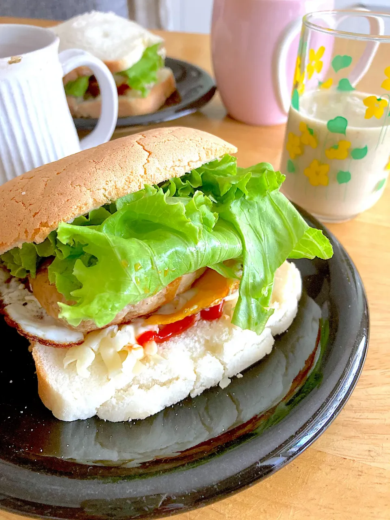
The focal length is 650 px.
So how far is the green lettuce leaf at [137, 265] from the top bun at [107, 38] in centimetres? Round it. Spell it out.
Thirty-four centimetres.
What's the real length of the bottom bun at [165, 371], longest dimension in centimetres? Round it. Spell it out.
Thirteen centimetres.
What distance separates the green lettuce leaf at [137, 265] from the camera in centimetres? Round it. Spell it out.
Twenty-seven centimetres.
